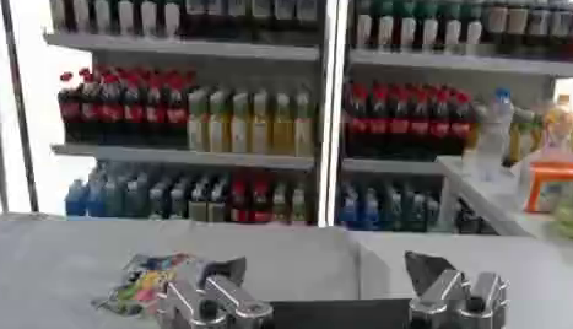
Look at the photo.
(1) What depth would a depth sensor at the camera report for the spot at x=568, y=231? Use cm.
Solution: About 65 centimeters.
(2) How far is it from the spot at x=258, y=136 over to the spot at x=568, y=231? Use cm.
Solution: About 96 centimeters.
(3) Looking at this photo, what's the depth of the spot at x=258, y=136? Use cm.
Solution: About 139 centimeters.
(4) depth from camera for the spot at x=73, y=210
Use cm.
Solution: About 148 centimeters.
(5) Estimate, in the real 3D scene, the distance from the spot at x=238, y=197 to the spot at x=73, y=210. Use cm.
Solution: About 59 centimeters.
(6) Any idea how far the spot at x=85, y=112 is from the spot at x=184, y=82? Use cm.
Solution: About 34 centimeters.
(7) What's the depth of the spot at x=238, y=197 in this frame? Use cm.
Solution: About 143 centimeters.
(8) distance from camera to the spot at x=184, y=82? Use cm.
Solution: About 144 centimeters.
